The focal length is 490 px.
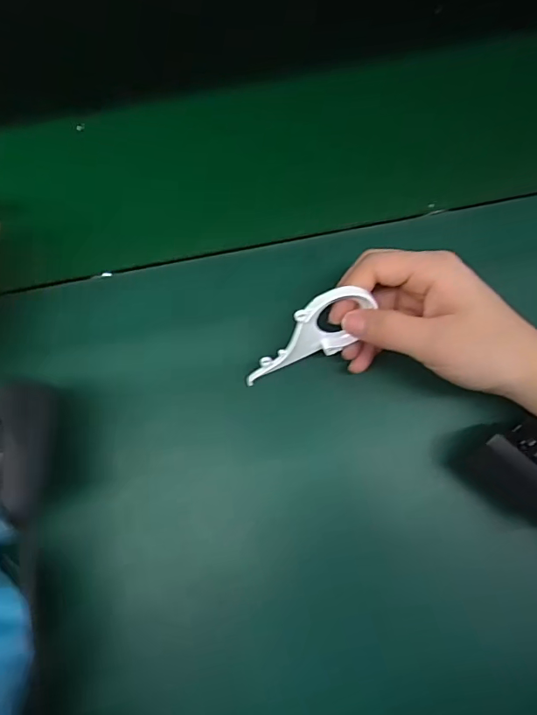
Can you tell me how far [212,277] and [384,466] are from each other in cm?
18.5

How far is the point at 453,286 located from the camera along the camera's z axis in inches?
10.51

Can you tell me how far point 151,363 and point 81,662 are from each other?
194mm

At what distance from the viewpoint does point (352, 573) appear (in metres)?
0.382

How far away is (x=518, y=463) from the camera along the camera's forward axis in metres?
0.275

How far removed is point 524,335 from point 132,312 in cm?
24.7

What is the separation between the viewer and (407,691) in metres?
0.344

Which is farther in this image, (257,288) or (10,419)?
(257,288)

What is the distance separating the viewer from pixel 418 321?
26.4 centimetres

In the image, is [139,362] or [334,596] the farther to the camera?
[334,596]

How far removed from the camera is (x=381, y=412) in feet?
1.144

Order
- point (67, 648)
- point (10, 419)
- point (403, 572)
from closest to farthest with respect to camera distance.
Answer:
point (10, 419) → point (67, 648) → point (403, 572)

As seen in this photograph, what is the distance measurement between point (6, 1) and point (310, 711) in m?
0.603

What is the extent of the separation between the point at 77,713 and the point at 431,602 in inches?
9.54

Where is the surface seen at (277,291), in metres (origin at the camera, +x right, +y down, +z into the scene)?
(0.006, -0.044, 0.331)

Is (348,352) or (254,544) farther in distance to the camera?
(254,544)

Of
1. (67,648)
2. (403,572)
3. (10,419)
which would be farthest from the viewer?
(403,572)

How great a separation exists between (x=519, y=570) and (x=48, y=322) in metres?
0.346

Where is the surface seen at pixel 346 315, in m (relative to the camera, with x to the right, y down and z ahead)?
(0.045, -0.024, 0.286)

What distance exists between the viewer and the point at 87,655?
31.1 centimetres

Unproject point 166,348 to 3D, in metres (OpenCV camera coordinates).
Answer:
(-0.071, -0.006, 0.342)

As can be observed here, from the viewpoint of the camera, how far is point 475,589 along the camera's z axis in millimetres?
332

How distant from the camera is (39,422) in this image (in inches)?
10.51
